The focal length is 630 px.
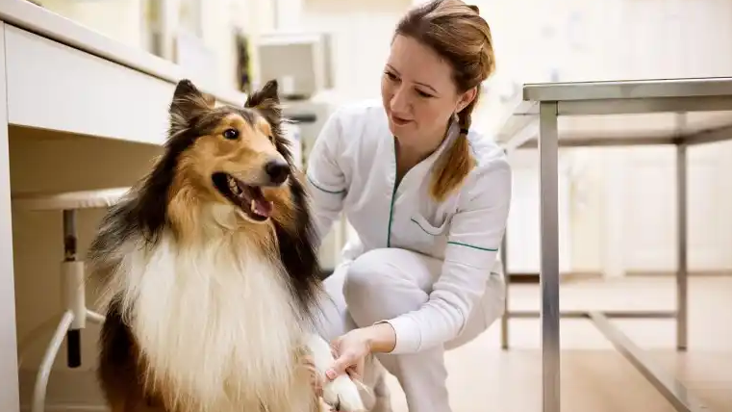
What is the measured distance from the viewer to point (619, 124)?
5.42 ft

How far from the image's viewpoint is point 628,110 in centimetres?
118

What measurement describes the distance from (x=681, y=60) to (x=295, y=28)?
2774 millimetres

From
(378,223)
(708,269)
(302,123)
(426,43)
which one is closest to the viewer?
(426,43)

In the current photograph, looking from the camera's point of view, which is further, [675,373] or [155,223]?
[675,373]

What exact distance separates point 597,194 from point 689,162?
2.28ft

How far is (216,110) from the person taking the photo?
1.03 m

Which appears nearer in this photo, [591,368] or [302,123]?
[591,368]

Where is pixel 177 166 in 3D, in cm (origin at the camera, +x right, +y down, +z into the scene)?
(-30, -6, 99)

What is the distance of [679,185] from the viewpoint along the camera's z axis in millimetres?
2296

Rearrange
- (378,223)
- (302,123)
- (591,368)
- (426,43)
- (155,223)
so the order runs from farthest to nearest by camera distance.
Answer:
(302,123) → (591,368) → (378,223) → (426,43) → (155,223)

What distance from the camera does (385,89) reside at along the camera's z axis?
133 cm

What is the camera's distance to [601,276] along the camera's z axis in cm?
446

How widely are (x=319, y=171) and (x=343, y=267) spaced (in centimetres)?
27

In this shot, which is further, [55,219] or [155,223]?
[55,219]

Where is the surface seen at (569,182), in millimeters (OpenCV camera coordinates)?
(1421, -164, 4372)

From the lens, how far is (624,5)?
176 inches

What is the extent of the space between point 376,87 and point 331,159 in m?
3.16

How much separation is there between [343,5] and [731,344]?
336 centimetres

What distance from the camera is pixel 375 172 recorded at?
145 centimetres

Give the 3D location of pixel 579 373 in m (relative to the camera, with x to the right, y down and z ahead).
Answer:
(0.71, 0.56, 2.09)

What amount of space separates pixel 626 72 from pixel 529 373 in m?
3.08

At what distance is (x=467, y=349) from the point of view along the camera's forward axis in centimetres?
243
